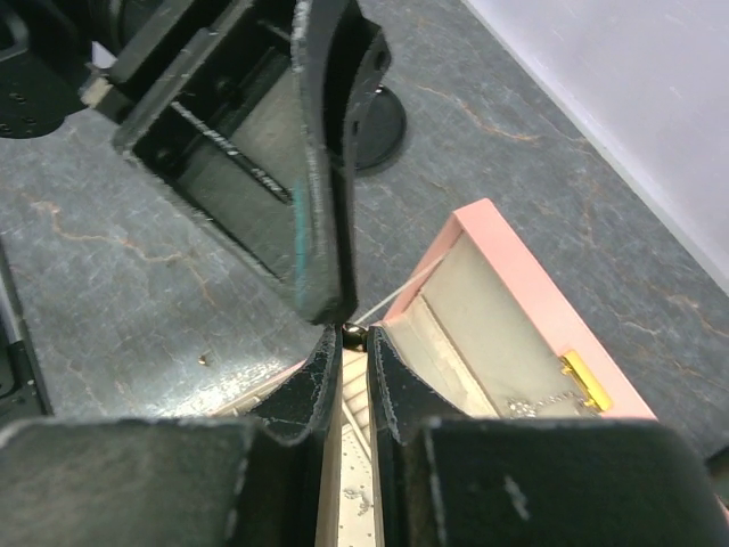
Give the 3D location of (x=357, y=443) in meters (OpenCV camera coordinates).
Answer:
(-0.004, 0.140, 0.367)

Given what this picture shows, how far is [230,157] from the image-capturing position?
0.14 meters

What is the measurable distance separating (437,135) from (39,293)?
0.51 meters

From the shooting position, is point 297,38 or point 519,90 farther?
point 519,90

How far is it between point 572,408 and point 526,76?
20.78 inches

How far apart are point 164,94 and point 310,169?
2.03 inches

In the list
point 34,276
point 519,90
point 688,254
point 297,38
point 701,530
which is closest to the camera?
point 701,530

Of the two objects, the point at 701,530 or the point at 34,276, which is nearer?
the point at 701,530

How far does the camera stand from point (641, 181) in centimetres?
56.4

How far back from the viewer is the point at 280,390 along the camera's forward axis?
9.3cm

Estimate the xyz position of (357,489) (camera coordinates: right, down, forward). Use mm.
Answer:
(-4, 172, 355)

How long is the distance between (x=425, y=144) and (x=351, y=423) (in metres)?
0.37

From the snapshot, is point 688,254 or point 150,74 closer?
point 150,74

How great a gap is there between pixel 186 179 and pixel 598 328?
479 millimetres

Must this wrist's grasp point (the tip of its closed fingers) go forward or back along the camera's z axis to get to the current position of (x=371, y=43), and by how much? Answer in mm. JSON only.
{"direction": "forward", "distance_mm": 25}

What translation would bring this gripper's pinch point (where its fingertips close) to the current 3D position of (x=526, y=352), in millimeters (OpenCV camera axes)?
(104, 28, 127)

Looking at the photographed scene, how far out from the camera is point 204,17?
145mm

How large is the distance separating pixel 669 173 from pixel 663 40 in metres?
0.15

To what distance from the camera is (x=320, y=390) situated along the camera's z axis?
95mm

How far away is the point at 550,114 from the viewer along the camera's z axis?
0.60 meters

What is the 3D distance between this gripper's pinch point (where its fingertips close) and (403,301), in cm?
22.9

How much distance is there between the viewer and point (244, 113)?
14.7 cm

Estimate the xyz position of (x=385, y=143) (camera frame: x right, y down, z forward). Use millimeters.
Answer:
(29, -166, 561)

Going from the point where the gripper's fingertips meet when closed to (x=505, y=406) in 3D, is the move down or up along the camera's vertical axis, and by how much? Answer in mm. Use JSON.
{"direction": "down", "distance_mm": 74}

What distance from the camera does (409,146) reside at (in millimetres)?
575

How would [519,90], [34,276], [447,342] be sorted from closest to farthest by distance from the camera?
1. [447,342]
2. [34,276]
3. [519,90]

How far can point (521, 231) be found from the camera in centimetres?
53.4
